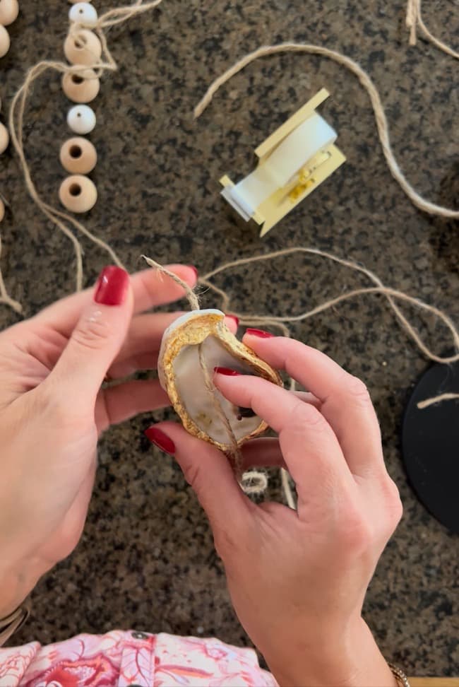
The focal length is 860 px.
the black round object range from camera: 510 millimetres
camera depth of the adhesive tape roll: 499 millimetres
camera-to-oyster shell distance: 408 millimetres
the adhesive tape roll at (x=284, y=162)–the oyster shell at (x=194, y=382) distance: 161 millimetres
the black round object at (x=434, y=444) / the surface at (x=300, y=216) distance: 160 millimetres
